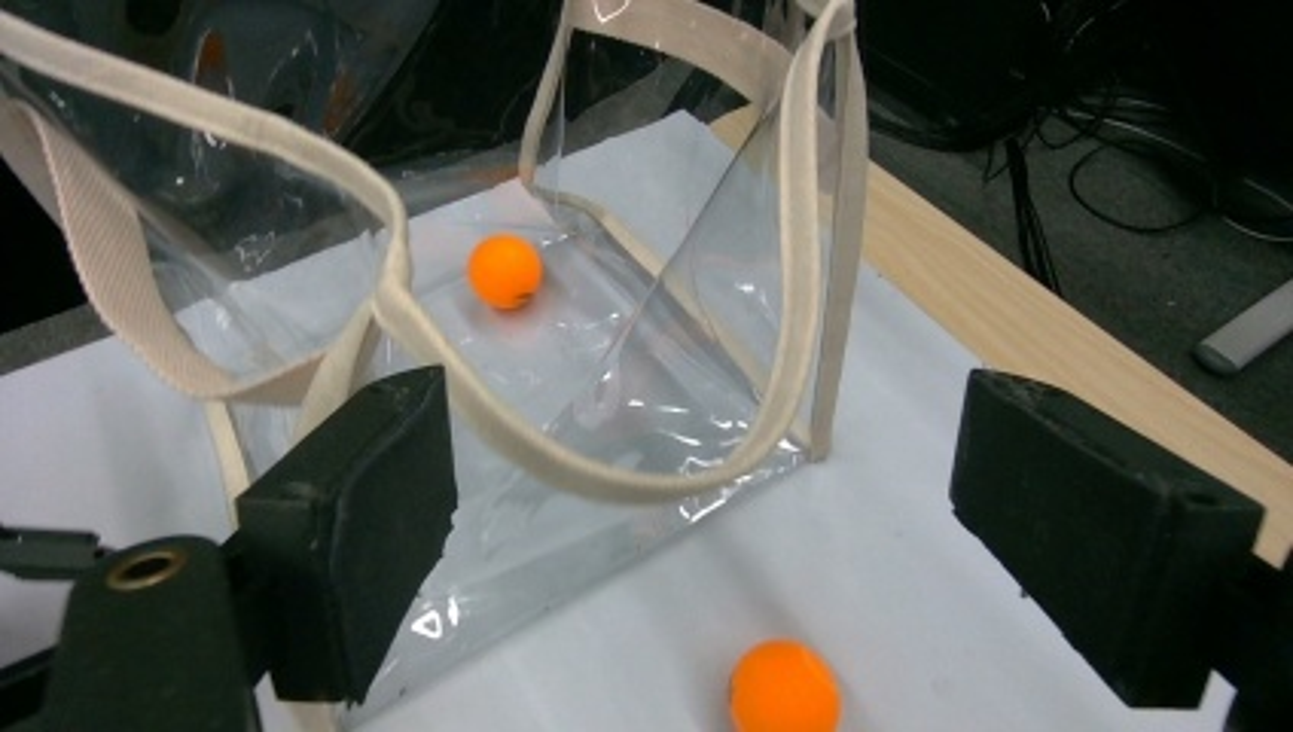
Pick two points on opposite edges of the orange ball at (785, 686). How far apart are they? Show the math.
Physical size ≈ 3.6 cm
Opposite edges: (730, 686), (834, 686)
Size in the image = 834 - 730 = 104 px
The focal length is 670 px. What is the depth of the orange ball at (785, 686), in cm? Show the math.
Depth = focal length * physical size / size in the image = 670 * 3.6 / 104 = 23.2 cm
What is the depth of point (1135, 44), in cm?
152.2
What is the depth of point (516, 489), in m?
0.314
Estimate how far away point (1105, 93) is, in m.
1.563
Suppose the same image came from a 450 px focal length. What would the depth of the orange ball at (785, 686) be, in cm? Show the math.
Depth = focal length * physical size / size in the image = 450 * 3.6 / 104 = 15.6 cm
